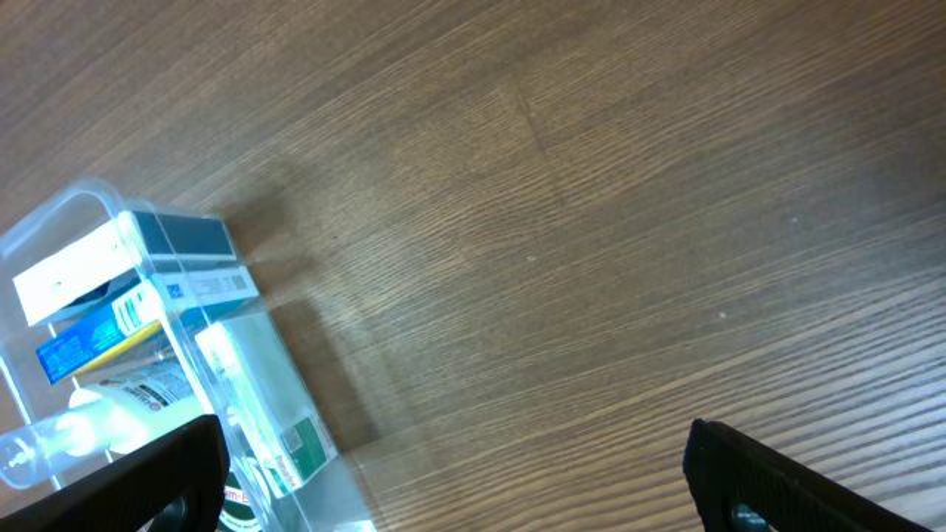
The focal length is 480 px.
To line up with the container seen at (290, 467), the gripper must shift left.
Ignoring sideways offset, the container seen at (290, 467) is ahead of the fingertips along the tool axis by 0.149 m.
